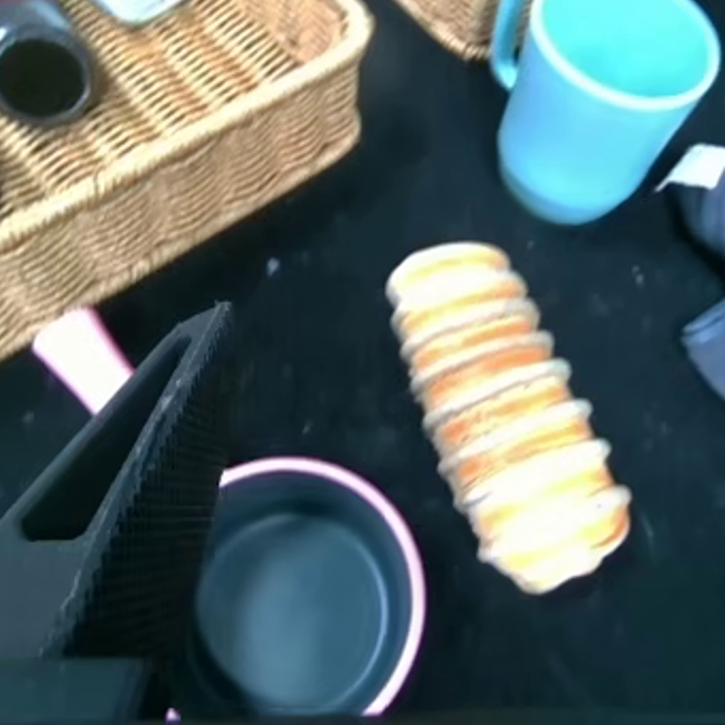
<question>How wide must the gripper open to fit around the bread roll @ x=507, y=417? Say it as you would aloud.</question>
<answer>Fifty-nine millimetres</answer>
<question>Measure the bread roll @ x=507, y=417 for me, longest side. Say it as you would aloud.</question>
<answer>One hundred forty-two millimetres</answer>
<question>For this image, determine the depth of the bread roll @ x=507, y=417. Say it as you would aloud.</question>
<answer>Two hundred sixty-two millimetres</answer>
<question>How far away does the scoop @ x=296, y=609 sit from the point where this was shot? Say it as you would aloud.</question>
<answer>Two hundred fifty-two millimetres</answer>
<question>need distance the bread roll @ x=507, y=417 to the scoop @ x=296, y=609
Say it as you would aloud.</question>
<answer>One hundred five millimetres</answer>
